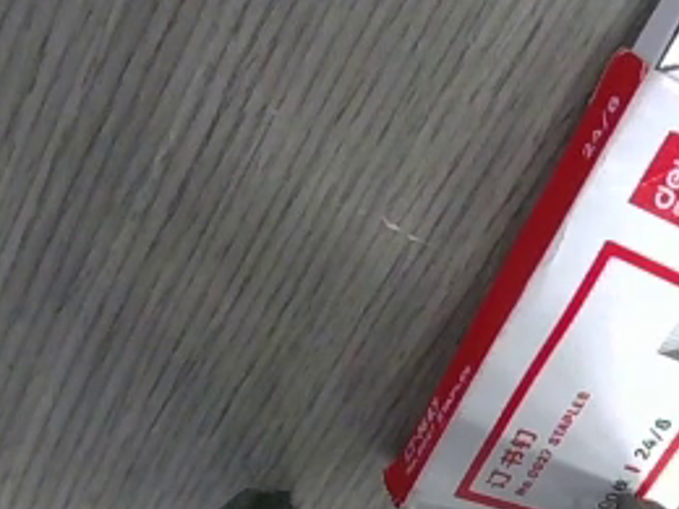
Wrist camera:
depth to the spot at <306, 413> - 0.147 meters.
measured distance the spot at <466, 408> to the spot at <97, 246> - 0.051 meters.
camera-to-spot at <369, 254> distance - 0.137 meters.
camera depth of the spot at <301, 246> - 0.137 meters.
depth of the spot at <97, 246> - 0.136 meters.
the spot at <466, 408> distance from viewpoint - 0.134 meters.
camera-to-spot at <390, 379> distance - 0.145 meters.
